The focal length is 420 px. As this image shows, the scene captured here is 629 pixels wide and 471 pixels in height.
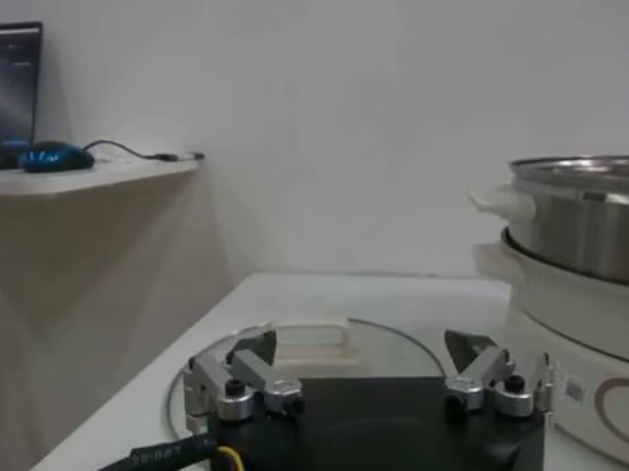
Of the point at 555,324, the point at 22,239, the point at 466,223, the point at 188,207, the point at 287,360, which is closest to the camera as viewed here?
the point at 555,324

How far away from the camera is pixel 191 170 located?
0.785m

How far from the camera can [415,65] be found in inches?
26.31

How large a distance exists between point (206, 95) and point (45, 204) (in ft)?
1.331

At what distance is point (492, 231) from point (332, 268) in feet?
0.943

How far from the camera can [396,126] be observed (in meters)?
0.694

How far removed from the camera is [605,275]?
27.6 centimetres

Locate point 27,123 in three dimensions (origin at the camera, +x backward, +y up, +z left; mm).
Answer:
(-777, 199, 510)

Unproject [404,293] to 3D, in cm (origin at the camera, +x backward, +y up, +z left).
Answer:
(-66.5, -9.3, -14.4)

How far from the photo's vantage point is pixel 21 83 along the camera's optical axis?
784 mm

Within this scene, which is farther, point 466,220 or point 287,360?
point 466,220

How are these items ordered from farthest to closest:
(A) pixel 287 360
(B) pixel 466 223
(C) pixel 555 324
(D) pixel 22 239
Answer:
(D) pixel 22 239
(B) pixel 466 223
(A) pixel 287 360
(C) pixel 555 324

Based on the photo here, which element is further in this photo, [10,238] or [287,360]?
[10,238]

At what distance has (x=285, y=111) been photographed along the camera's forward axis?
72.9 centimetres

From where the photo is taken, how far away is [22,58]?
787 millimetres

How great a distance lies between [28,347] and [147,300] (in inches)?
12.91

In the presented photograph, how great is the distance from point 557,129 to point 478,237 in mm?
210

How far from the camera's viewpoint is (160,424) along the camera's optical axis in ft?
1.316

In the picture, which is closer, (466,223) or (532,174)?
(532,174)

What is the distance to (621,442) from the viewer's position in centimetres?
28.4

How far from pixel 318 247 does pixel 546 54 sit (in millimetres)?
482

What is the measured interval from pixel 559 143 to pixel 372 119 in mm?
303

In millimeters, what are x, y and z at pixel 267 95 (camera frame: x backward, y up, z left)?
(-729, 240, 80)
